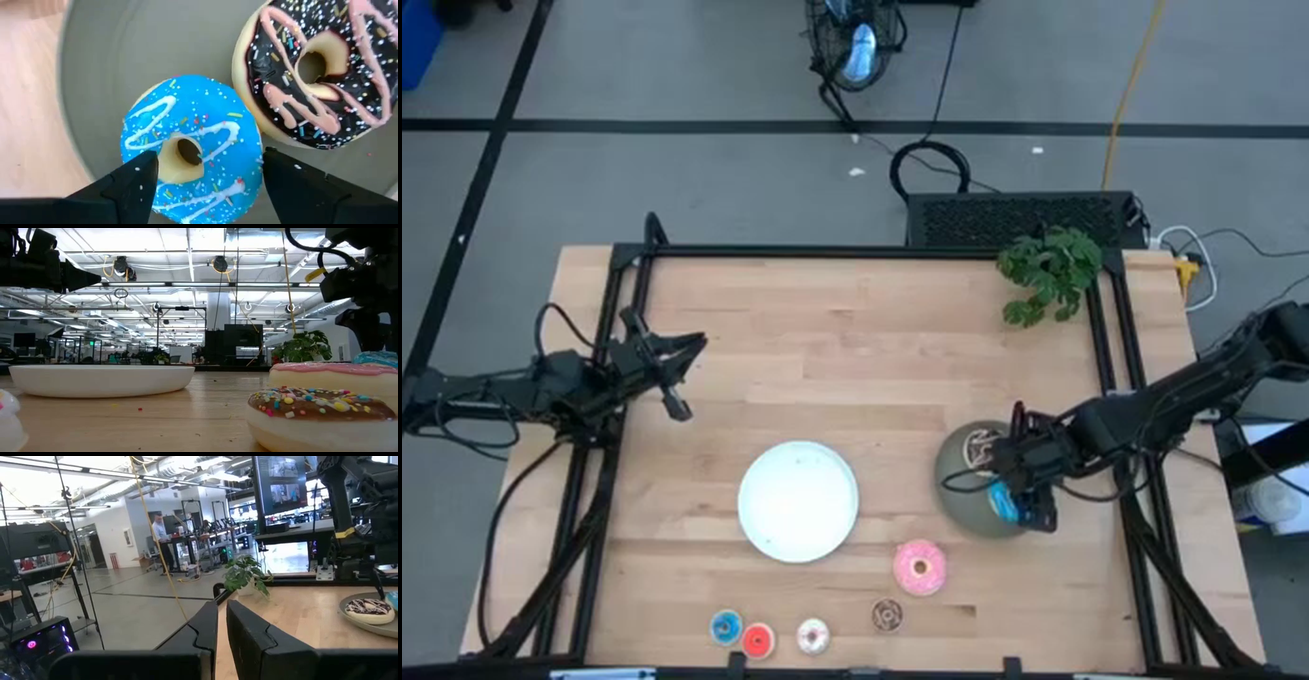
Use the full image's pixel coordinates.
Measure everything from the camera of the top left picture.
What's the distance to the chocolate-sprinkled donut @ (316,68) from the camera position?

Roughly 113 mm.

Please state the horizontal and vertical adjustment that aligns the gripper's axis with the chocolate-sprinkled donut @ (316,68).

Move the gripper 57 mm right and 41 mm up.

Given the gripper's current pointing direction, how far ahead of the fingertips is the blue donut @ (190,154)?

Roughly 9 mm ahead of the tips.

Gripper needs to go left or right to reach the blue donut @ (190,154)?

Left, I think.

